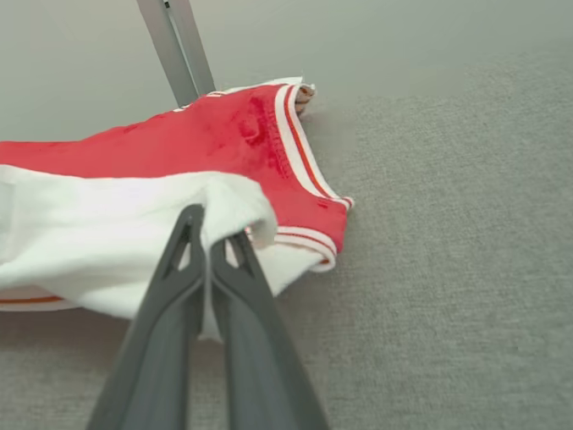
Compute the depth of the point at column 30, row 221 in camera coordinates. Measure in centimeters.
Approximately 12.8 centimeters.

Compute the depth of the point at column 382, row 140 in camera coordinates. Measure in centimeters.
Approximately 29.7 centimeters.

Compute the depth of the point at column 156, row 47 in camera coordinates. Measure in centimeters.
Approximately 63.0 centimeters.

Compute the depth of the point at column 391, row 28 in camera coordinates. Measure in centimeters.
Approximately 62.0 centimeters.

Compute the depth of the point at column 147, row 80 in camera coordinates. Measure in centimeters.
Approximately 66.5 centimeters.

